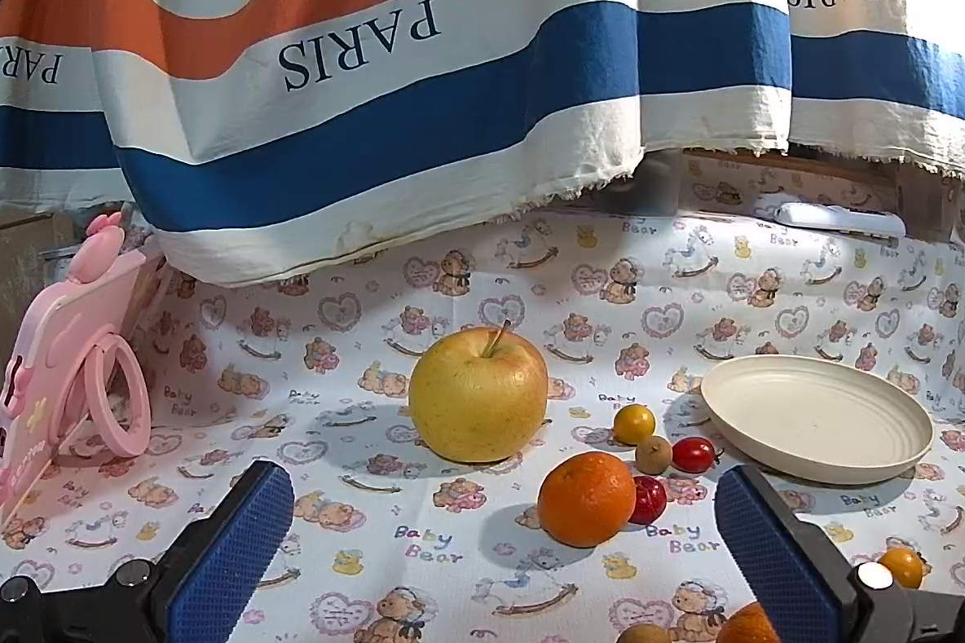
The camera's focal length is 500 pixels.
**Question:** In a left-right flipped copy of this picture, which side would the yellow apple located at (x=478, y=393) be on relative to the red cherry tomato located at (x=695, y=455), left or right?
**Answer:** right

**Question:** If the picture were mirrored top-to-bottom, would the yellow apple located at (x=478, y=393) then sit nearer the bottom edge than the orange located at (x=586, y=495)?
**Answer:** yes

**Question:** Does the red cherry tomato located at (x=695, y=455) sit sideways between the yellow apple located at (x=478, y=393) and the image's left edge?
**Answer:** no

**Question:** If you were aiming the camera, would you swing it right or left to put the yellow tomato located at (x=636, y=422) dead centre?
**Answer:** right

**Question:** In a coordinate system for this image where y increases upward, would the orange located at (x=586, y=495) get a higher y value than the yellow apple located at (x=478, y=393)?
**Answer:** no

